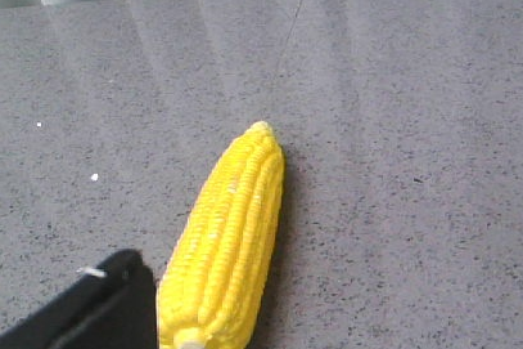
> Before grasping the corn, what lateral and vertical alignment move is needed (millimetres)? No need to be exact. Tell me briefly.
It needs 65 millimeters to the left and 105 millimeters down.
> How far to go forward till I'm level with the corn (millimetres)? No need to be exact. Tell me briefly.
About 143 millimeters along the axis.
